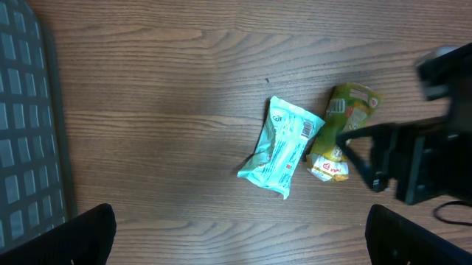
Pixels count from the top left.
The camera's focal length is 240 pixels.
Can you tell me the distance from the gripper's fingers to the barcode at (x=336, y=107)? 27.9 cm.
